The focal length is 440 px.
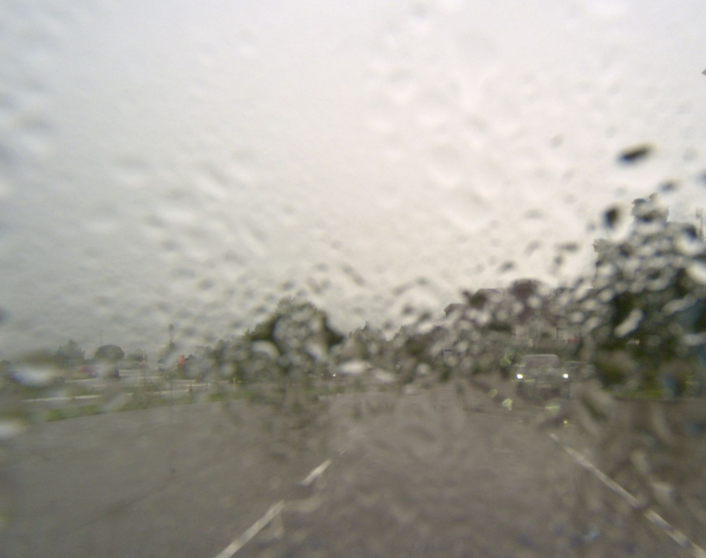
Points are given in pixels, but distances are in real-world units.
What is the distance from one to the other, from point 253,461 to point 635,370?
37.0m

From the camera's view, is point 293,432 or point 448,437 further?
point 293,432

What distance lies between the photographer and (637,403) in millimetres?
11820

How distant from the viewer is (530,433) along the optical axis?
8.21 meters

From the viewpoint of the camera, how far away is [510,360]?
127 feet

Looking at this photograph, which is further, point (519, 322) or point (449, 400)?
point (519, 322)

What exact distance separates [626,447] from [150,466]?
25.8 ft

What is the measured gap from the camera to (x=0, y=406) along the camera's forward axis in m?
27.4

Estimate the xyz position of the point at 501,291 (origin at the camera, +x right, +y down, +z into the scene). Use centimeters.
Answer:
(2244, 160, 6353)

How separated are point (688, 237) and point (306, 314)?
1875 centimetres

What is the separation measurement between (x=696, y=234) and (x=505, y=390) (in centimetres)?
1004

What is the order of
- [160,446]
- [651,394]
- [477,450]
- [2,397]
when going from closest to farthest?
1. [477,450]
2. [160,446]
3. [651,394]
4. [2,397]

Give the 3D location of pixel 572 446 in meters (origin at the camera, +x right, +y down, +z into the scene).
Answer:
(3.91, 2.92, 6.92)

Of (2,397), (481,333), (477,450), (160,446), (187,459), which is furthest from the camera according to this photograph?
(481,333)

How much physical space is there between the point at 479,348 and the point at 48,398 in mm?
34670

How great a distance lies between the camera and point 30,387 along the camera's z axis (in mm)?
32750

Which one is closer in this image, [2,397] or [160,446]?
[160,446]

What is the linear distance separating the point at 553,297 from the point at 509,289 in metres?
6.72

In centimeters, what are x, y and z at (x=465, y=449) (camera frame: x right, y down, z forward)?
(199, 297, 720)

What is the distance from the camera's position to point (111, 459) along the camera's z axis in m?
8.06

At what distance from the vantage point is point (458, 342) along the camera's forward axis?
52880mm

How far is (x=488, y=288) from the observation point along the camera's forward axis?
216 ft

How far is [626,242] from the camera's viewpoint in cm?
1491
